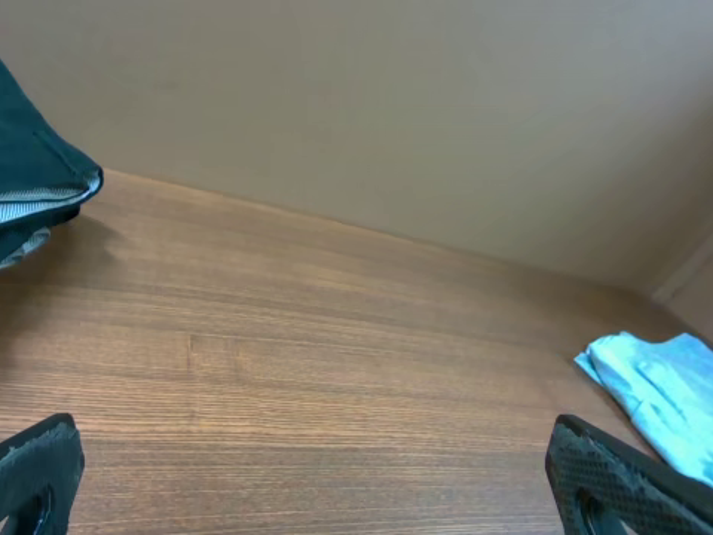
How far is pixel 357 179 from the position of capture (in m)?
0.654

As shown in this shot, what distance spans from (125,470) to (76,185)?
0.730 feet

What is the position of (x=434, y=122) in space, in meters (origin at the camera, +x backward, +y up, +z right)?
(-0.637, 0.189, 0.100)

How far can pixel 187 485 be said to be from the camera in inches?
10.33

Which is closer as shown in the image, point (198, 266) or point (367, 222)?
point (198, 266)

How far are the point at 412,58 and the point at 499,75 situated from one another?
123 mm

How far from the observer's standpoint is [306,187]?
2.096ft

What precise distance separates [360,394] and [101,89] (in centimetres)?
41.4

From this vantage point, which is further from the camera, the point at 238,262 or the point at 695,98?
the point at 695,98

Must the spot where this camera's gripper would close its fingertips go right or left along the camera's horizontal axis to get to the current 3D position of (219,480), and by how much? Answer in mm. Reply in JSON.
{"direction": "left", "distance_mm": 71}

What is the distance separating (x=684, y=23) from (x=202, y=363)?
73.1 centimetres

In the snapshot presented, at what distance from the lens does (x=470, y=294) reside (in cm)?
64.8

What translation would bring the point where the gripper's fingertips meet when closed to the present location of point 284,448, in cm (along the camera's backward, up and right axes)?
(-21.8, -8.5, -3.9)

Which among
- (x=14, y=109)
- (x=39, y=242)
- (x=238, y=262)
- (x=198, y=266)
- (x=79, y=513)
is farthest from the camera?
(x=238, y=262)

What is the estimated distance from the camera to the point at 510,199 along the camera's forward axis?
29.59 inches

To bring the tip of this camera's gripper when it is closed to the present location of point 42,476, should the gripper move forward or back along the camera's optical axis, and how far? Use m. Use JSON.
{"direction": "back", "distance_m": 0.017}

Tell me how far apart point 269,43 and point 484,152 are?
331mm

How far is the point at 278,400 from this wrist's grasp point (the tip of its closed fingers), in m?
0.264

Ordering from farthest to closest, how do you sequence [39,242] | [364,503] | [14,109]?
[39,242]
[14,109]
[364,503]

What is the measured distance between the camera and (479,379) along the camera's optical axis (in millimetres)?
484

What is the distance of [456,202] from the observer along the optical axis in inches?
28.59

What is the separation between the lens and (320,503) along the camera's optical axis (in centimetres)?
29.0

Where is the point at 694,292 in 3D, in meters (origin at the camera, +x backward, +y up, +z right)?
(-0.949, -0.046, 0.632)

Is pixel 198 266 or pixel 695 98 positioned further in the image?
pixel 695 98

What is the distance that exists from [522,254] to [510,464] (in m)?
0.499

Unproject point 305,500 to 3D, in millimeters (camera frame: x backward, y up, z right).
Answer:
(-287, -140, -31)

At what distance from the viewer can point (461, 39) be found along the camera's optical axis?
58.1cm
